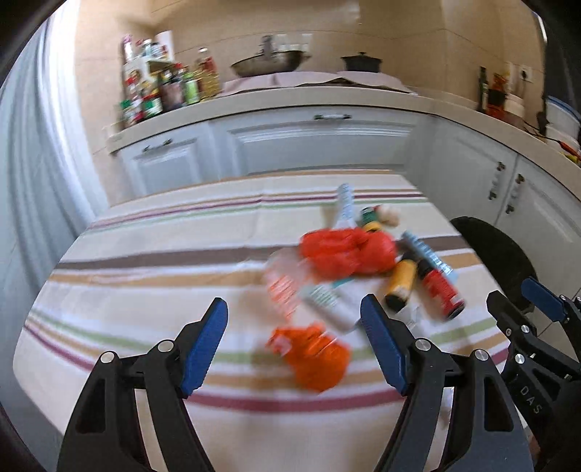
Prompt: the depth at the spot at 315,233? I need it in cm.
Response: 22.3 cm

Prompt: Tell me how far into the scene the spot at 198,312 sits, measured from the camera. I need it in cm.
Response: 20.2 cm

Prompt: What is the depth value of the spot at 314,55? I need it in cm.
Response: 86.7 cm

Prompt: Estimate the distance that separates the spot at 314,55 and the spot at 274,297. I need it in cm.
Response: 126.2 cm

